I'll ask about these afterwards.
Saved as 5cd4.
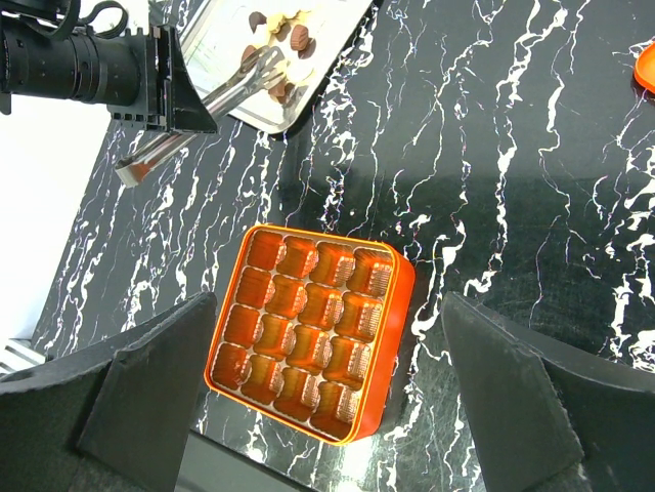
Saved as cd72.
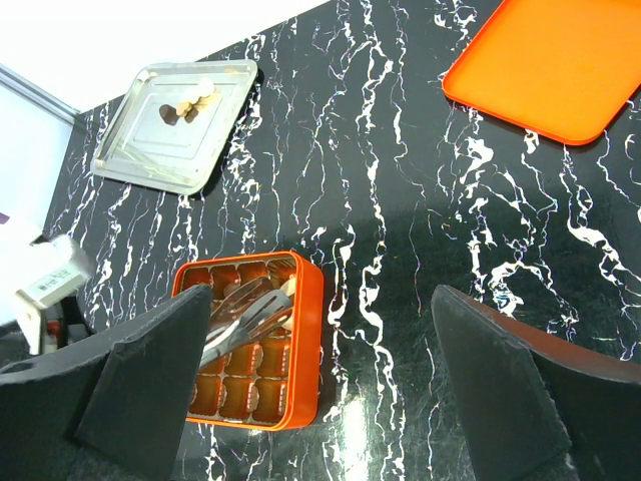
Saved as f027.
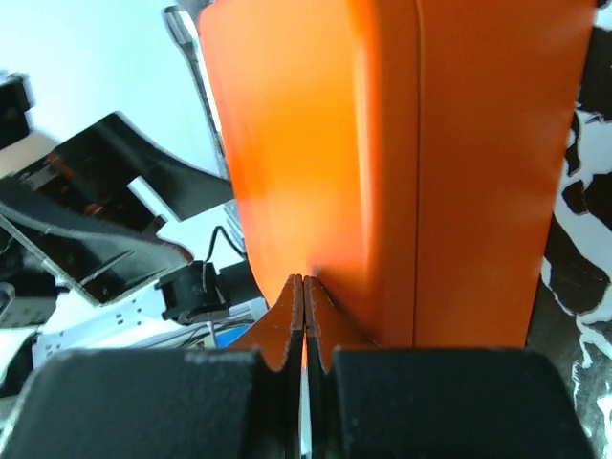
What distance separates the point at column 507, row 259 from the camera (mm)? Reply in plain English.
112 mm from the camera.
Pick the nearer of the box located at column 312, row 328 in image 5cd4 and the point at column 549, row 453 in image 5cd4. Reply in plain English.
The point at column 549, row 453 in image 5cd4 is closer.
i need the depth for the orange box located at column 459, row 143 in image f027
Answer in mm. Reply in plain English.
Approximately 87 mm.
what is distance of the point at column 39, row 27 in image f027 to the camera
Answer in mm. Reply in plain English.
Depth: 631 mm.
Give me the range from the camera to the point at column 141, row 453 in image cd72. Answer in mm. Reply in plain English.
It's 95 mm away.
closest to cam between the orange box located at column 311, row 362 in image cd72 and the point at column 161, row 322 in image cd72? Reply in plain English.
The closer one is the point at column 161, row 322 in image cd72.
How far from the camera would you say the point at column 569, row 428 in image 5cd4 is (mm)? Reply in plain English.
The camera is 70 mm from the point at column 569, row 428 in image 5cd4.
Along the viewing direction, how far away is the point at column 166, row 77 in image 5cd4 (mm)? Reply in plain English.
Maybe 385 mm.
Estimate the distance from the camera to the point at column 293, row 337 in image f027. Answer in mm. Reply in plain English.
It's about 84 mm away.
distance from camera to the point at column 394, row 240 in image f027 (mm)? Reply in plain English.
Estimated at 89 mm.
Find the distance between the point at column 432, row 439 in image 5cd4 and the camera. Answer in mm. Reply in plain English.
The depth is 360 mm.
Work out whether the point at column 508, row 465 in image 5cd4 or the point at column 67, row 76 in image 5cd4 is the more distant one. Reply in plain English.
I think the point at column 67, row 76 in image 5cd4.
